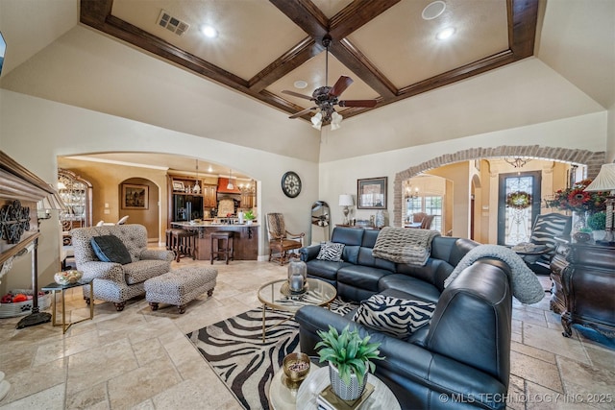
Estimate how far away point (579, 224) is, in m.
3.035
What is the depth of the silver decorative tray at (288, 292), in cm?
242.4
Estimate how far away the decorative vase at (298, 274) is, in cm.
241.6
